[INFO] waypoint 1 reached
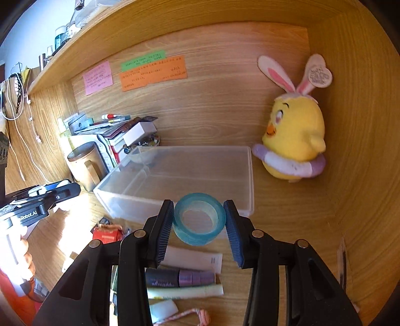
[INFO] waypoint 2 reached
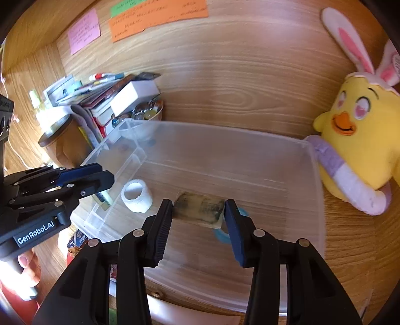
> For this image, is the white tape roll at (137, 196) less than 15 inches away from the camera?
Yes
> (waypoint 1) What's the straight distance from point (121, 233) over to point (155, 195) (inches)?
4.6 inches
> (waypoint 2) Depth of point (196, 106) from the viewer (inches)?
11.2 inches
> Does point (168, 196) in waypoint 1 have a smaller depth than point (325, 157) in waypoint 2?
No
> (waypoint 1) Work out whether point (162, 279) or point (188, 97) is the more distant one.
Point (188, 97)
